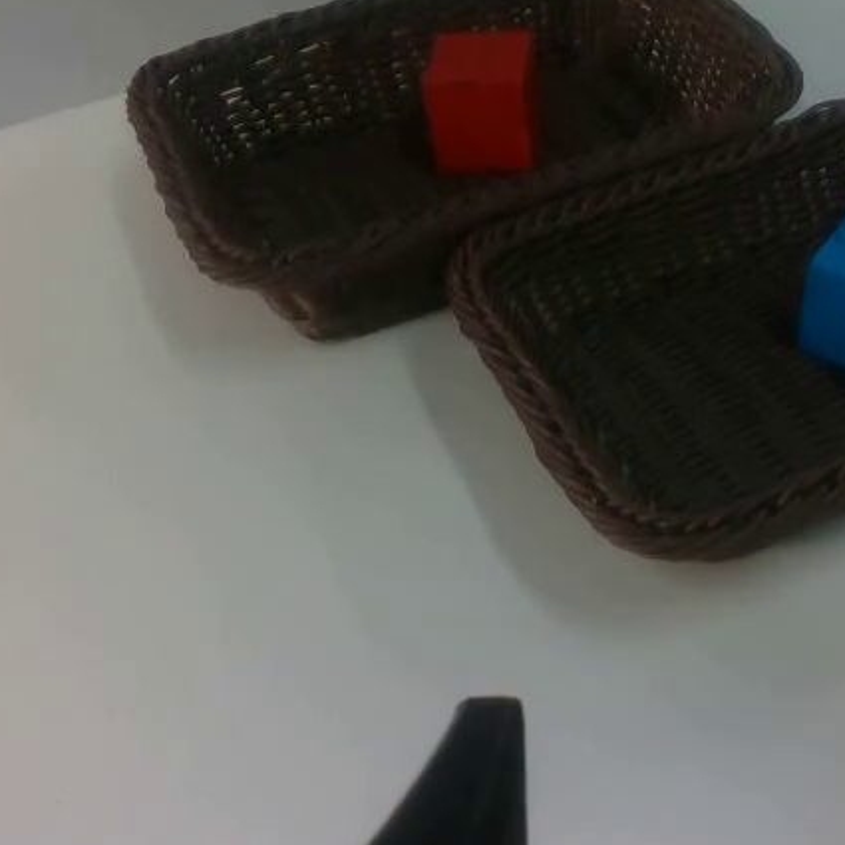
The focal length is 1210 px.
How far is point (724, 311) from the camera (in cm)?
54.5
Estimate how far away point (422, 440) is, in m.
0.522
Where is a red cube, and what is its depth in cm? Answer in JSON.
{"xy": [480, 78], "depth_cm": 57.0}
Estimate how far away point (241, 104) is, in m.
0.614
